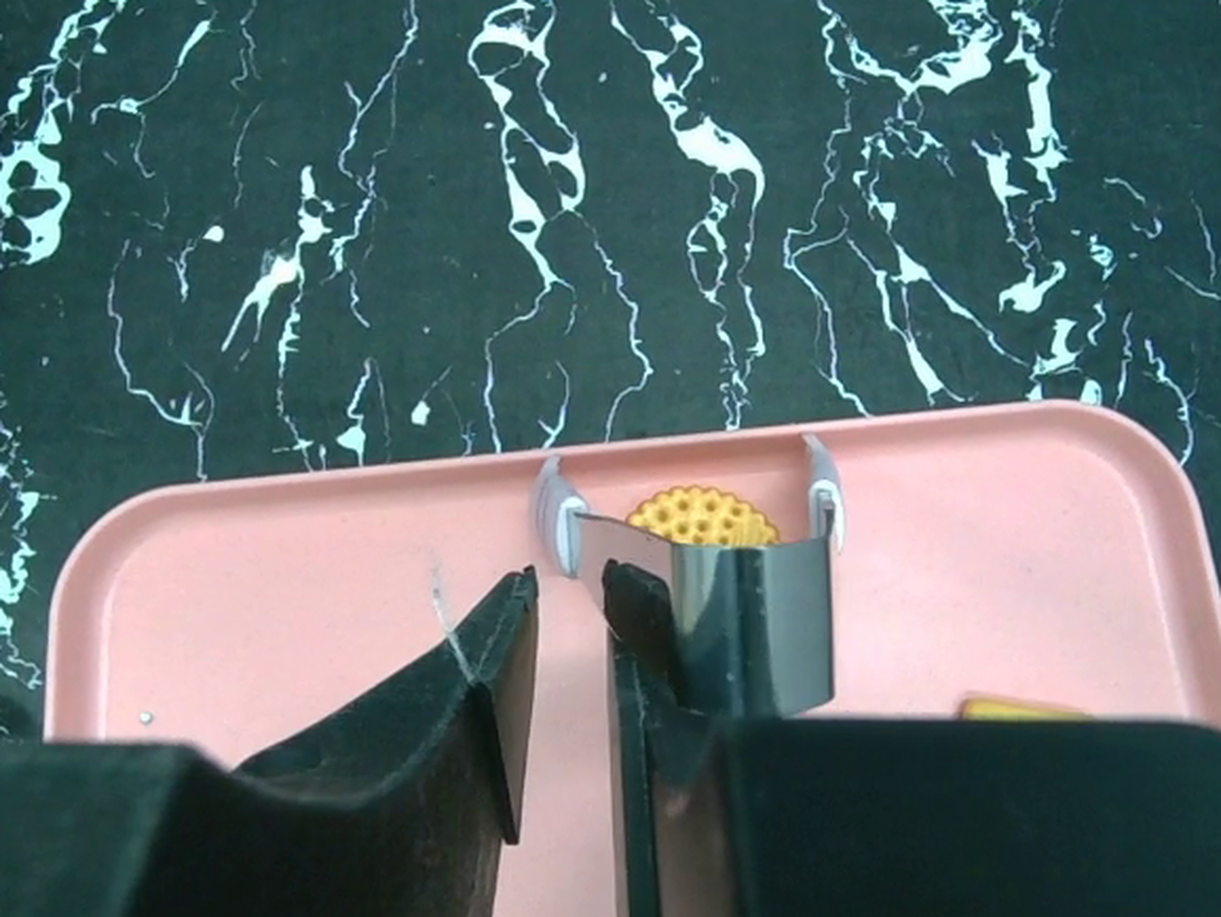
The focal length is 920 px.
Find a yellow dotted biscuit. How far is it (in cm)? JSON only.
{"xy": [696, 516], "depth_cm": 24.3}
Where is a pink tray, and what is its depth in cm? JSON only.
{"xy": [1025, 575], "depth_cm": 24.5}
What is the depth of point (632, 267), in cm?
27.5
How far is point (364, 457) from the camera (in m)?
0.27
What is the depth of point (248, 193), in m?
0.29
